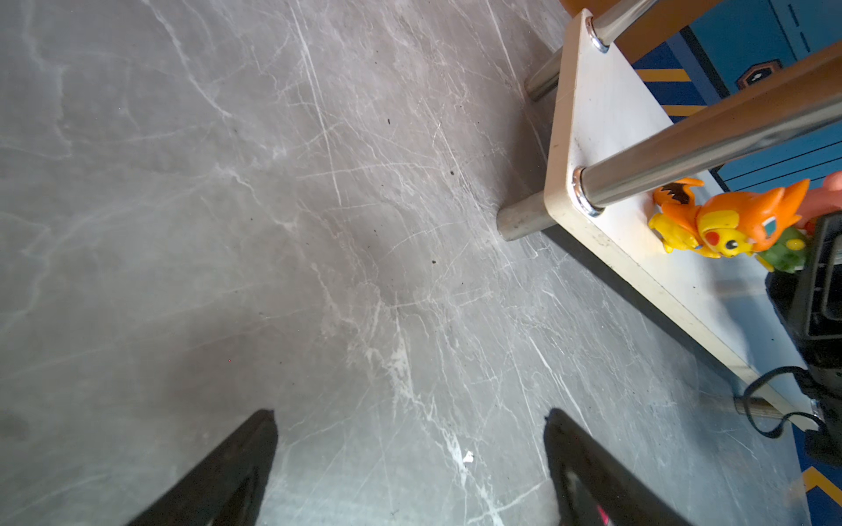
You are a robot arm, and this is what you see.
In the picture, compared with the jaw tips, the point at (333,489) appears lower.
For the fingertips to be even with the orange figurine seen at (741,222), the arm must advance 10 cm.
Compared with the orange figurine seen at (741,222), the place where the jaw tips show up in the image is lower.
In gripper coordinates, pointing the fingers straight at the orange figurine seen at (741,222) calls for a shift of 19 cm to the right and 3 cm up.
